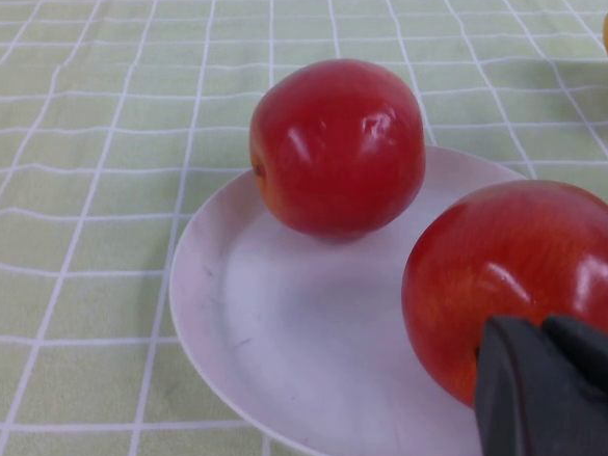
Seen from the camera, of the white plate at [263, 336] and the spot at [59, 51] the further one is the spot at [59, 51].
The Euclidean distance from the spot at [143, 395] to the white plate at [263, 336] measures 5.3 cm.
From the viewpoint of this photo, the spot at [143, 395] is 24.5 cm away.
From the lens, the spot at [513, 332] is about 10.3 cm away.
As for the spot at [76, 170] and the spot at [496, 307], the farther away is the spot at [76, 170].
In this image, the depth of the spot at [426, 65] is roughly 44.2 cm.
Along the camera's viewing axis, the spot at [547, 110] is 39.7 cm out.
